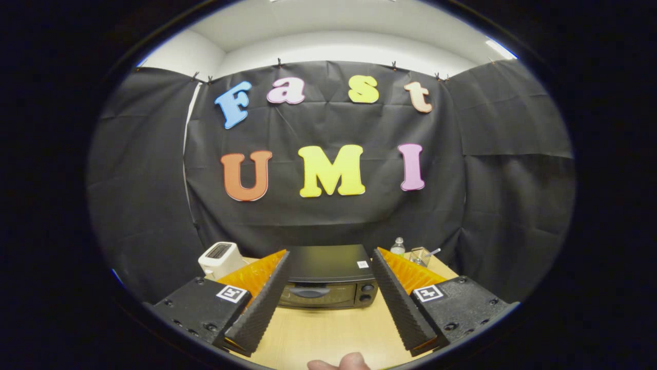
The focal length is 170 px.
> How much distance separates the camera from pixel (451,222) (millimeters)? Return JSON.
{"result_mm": 910}
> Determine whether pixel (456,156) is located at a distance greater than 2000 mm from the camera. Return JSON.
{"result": false}
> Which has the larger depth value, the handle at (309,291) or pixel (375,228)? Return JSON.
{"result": "pixel (375,228)"}
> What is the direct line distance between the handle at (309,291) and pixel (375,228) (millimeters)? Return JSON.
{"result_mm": 631}
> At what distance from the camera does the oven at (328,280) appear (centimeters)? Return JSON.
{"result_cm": 38.6}
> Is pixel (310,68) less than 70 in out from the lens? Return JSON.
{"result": true}
